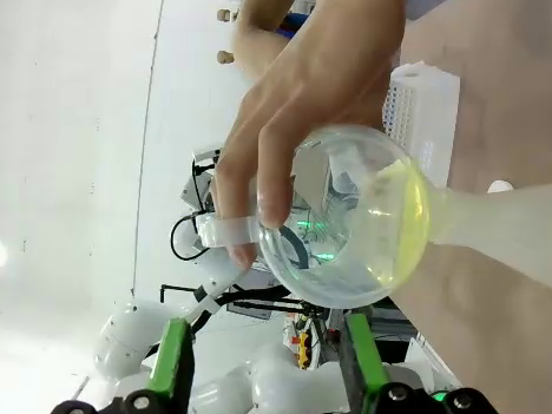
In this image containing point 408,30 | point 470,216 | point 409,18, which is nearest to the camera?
point 470,216

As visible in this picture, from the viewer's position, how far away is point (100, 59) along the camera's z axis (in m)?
3.724

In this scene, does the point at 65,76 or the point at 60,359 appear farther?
the point at 65,76

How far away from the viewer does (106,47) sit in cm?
371.6

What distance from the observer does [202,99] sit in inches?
155.31

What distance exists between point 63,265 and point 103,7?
8.746 ft

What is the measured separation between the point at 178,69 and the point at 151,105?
0.437 metres

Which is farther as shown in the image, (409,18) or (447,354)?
(409,18)

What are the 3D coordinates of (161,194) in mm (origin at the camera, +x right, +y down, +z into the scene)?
(-1121, -132, 4064)

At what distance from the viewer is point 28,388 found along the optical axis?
2873 mm

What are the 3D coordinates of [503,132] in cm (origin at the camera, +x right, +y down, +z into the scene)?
(30.4, -10.1, 51.1)

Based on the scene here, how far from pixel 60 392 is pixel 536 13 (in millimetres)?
3723

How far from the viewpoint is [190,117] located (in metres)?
3.963

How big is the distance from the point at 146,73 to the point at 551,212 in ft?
13.206

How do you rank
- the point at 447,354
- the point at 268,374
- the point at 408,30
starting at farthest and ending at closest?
the point at 408,30 > the point at 268,374 > the point at 447,354

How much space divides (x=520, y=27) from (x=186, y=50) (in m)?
3.787

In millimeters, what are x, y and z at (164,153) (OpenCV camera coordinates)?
(-1068, -518, 3991)

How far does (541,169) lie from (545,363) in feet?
0.703

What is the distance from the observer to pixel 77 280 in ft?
13.360

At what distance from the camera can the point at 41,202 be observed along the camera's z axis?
12.687 feet

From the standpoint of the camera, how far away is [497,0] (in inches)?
20.45

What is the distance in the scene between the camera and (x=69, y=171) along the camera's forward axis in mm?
3865

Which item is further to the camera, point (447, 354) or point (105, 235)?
point (105, 235)
